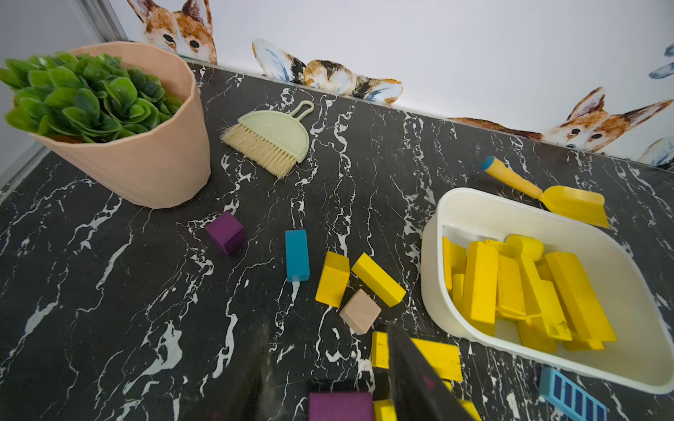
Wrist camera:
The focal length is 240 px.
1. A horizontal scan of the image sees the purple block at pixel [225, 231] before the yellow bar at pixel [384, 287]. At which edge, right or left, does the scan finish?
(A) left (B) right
B
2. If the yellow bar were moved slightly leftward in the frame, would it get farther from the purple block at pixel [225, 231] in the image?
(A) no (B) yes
A
